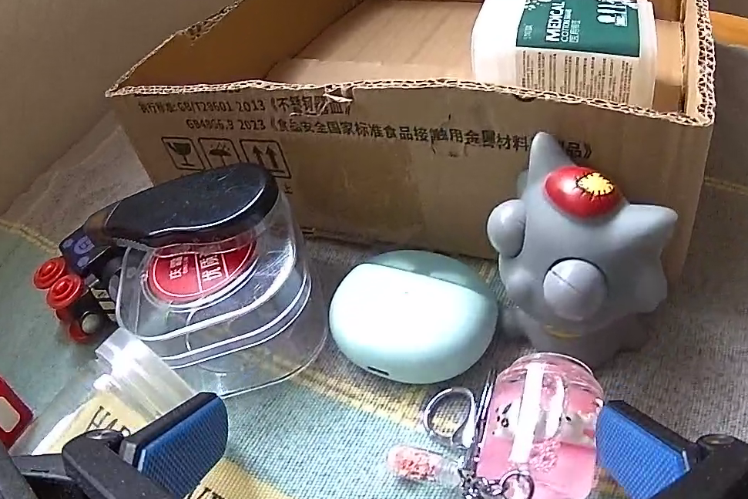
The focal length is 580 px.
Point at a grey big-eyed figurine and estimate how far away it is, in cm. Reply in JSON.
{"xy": [580, 267], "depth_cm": 14.6}
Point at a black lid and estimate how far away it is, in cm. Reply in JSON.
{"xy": [216, 204], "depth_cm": 20.1}
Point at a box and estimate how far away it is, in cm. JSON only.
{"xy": [366, 30], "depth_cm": 37.4}
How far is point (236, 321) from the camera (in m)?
0.184
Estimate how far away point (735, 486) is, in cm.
7.3
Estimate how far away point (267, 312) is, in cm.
18.8
